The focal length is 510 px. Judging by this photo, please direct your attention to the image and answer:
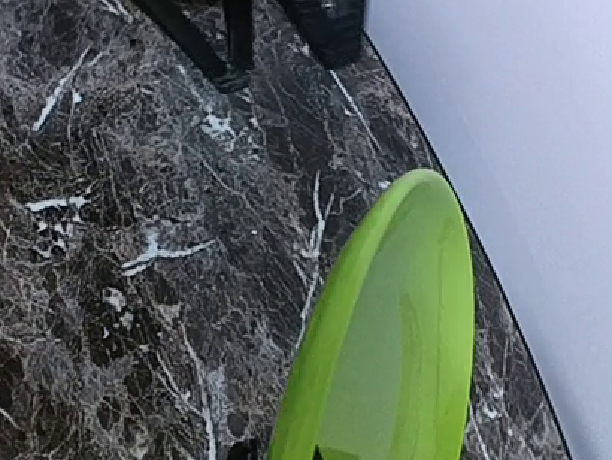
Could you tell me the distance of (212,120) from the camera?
15.16 inches

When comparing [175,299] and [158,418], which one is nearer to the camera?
[158,418]

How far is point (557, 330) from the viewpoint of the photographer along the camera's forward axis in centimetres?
52.3

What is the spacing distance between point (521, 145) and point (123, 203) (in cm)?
39.2

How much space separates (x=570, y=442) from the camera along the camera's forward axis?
0.54 m

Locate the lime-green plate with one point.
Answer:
(384, 359)

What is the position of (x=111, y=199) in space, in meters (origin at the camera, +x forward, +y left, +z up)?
(0.315, 0.126, 0.019)

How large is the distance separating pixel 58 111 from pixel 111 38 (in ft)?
0.27

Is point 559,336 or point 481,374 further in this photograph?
point 559,336

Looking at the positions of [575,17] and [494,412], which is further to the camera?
[494,412]

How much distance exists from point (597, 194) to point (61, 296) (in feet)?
1.55

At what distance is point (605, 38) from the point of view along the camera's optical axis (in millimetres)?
397

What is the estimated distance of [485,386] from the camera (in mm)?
463

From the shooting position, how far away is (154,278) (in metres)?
0.32

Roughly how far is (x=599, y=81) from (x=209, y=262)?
386mm

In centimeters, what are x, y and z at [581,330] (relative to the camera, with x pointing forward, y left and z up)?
(50.2, -30.3, -11.3)

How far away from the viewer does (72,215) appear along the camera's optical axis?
0.970ft

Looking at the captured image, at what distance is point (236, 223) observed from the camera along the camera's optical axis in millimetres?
365
